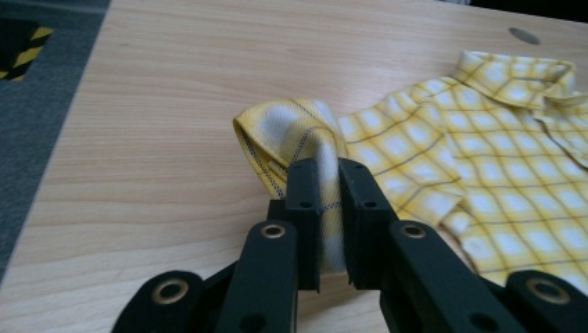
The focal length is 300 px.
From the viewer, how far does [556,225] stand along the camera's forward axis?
0.708 ft

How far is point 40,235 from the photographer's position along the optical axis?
0.461 feet

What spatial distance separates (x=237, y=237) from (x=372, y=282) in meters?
0.10

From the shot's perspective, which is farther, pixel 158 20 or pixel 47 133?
pixel 47 133

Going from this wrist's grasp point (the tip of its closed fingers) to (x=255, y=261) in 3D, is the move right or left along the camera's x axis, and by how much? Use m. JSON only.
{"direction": "left", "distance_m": 0.018}

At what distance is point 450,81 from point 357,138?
141mm

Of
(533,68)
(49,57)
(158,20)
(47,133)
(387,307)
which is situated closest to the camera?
(387,307)

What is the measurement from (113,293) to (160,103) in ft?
0.42

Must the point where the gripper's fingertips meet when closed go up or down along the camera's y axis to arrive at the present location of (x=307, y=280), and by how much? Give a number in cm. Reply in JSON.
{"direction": "down", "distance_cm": 2.3}

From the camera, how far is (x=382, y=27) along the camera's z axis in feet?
1.20

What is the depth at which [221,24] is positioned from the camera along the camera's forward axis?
294 mm

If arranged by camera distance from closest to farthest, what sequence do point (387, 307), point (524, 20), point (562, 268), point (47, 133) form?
point (387, 307) < point (562, 268) < point (524, 20) < point (47, 133)

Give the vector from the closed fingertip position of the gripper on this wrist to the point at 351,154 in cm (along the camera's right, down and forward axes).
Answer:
(3.2, -1.6, 10.4)

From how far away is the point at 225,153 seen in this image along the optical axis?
0.638 ft

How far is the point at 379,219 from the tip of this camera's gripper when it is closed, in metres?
0.04

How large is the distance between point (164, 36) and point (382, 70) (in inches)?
8.12

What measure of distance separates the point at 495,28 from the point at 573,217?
1.126 feet

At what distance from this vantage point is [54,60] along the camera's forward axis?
108.7 cm

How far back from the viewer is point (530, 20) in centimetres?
50.5

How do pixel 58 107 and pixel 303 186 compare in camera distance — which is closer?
pixel 303 186

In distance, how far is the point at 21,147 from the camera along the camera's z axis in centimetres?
85.1

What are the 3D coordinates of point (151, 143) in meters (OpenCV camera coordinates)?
(-0.089, -0.014, 0.187)

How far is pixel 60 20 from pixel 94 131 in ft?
4.83

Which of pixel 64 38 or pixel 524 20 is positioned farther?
pixel 64 38

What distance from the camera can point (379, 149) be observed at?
0.23 meters

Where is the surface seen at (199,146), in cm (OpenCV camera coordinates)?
(-6.1, -1.3, 19.4)

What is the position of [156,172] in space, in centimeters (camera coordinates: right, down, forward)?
(-8.1, 0.4, 17.5)
